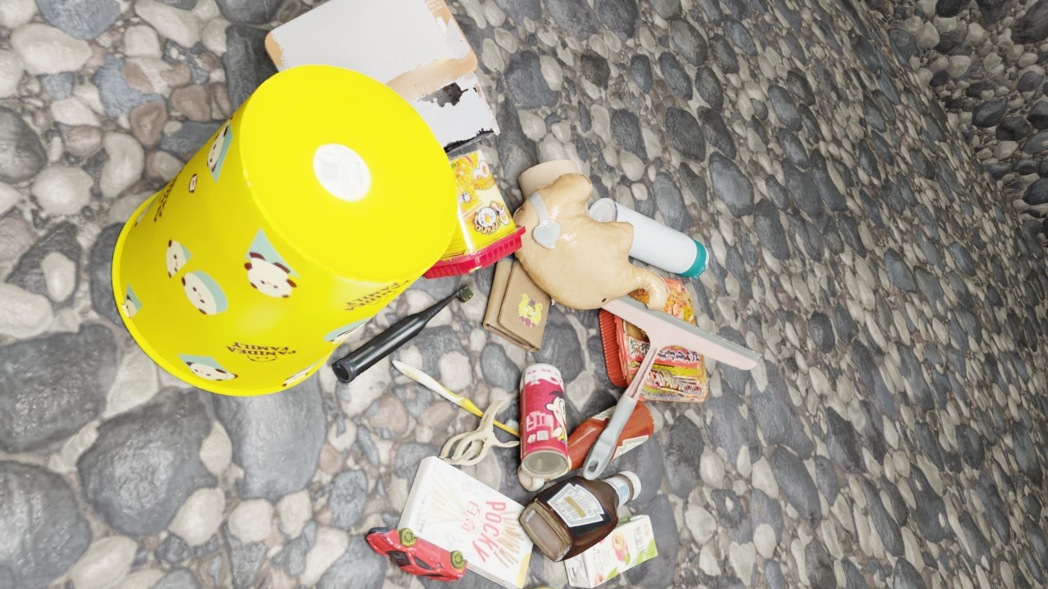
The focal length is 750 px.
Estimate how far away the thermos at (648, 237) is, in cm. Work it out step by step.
Opposite edges: (589, 212), (706, 268)
True size across the line of sight ≈ 20.0 cm
Size in the image = √((706 − 589)² + (268 − 212)²) = 130 px
Distance from the camera = focal length × true size / size in the image = 750 × 20.0 / 130 = 115.4 cm
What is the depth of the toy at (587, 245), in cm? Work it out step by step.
Opposite edges: (530, 278), (662, 279)
True size across the line of sight ≈ 16.8 cm
Size in the image = √((662 − 530)² + (279 − 278)²) = 132 px
Distance from the camera = focal length × true size / size in the image = 750 × 16.8 / 132 = 95.5 cm
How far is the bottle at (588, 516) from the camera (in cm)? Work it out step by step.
Opposite edges: (532, 541), (637, 476)
True size across the line of sight ≈ 14.5 cm
Size in the image = √((637 − 532)² + (541 − 476)²) = 123 px
Distance from the camera = focal length × true size / size in the image = 750 × 14.5 / 123 = 88.4 cm
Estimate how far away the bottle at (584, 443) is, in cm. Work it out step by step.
Opposite edges: (517, 477), (652, 415)
True size across the line of sight ≈ 18.4 cm
Size in the image = √((652 − 517)² + (477 − 415)²) = 149 px
Distance from the camera = focal length × true size / size in the image = 750 × 18.4 / 149 = 92.6 cm
